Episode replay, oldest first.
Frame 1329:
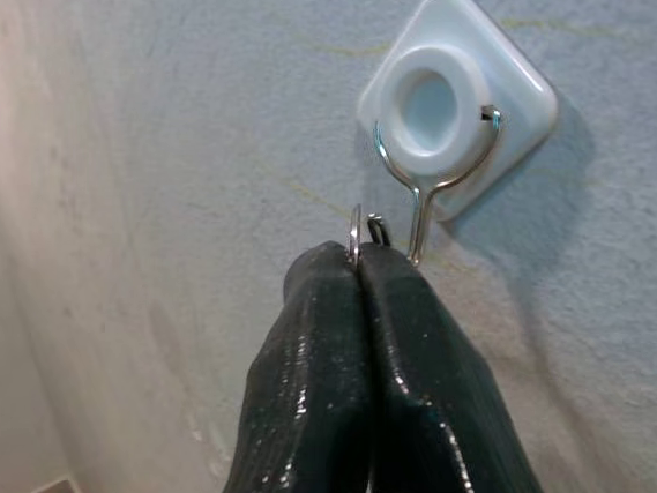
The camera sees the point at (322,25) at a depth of 5 in.
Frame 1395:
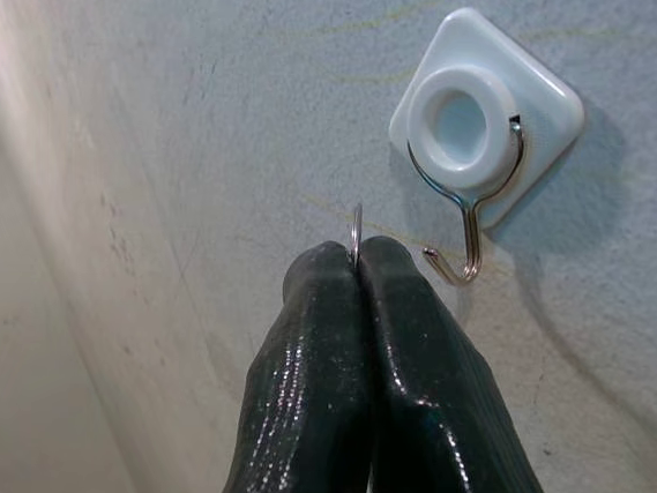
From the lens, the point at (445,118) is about 4 in away.
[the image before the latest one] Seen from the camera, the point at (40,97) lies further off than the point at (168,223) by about 7 in.
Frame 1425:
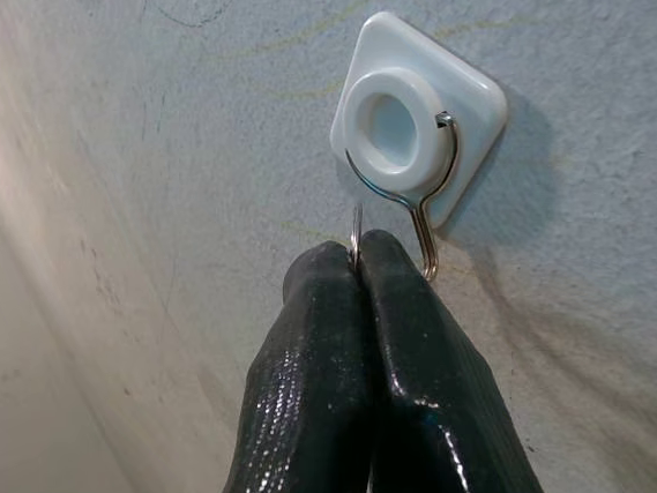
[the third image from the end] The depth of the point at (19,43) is 18 in.
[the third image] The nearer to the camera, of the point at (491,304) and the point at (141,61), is the point at (491,304).
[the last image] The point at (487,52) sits 4 in from the camera.
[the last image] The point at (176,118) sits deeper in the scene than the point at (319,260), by 4 in.
